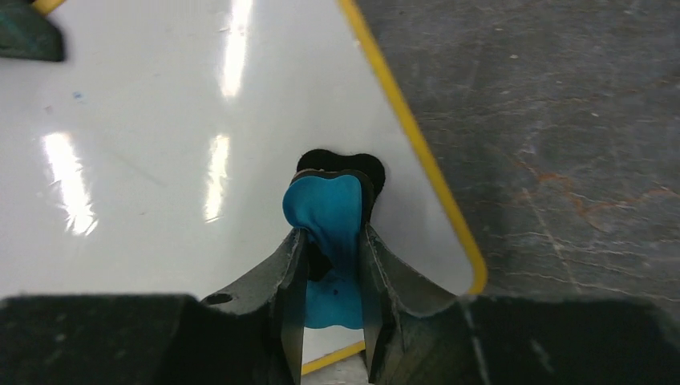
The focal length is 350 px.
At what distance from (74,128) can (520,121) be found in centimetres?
24.1

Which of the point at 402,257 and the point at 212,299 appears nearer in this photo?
the point at 212,299

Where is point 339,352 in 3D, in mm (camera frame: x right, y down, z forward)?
(1, 87, 189)

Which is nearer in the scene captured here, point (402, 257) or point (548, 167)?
point (402, 257)

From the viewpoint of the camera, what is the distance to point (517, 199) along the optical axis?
0.20 metres

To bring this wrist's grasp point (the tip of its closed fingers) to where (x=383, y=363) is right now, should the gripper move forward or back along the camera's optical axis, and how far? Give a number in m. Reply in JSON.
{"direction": "back", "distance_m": 0.083}

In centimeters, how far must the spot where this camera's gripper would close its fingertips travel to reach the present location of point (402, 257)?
3.8

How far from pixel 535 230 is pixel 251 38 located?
0.565 ft

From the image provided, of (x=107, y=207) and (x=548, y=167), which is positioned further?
(x=548, y=167)

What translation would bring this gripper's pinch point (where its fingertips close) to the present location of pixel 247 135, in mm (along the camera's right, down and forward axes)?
(-38, -42, 2)

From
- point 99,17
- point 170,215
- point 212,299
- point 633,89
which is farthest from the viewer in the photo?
point 633,89

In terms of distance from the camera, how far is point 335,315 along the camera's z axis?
0.463 feet

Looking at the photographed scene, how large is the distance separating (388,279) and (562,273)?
137 millimetres

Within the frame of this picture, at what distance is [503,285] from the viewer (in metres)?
0.19

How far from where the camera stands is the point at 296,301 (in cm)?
9.1

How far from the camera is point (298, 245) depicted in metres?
0.12

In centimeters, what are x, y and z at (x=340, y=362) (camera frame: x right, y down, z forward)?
(0.1, 10.1, 20.7)

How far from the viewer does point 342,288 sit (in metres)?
0.14

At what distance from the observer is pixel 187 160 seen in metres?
0.16

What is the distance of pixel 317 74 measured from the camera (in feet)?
0.46

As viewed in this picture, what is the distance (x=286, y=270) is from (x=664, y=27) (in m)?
0.25

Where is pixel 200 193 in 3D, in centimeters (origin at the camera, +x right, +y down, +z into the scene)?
(-6.5, 0.0, 16.4)

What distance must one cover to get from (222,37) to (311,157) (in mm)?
60

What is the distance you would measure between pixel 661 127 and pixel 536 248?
9.0 centimetres

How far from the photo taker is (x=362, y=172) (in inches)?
5.88

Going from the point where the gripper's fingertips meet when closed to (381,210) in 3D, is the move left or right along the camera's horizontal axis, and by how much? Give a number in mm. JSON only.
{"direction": "right", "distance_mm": 21}

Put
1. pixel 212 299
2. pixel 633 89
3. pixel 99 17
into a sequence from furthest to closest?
pixel 633 89 → pixel 99 17 → pixel 212 299
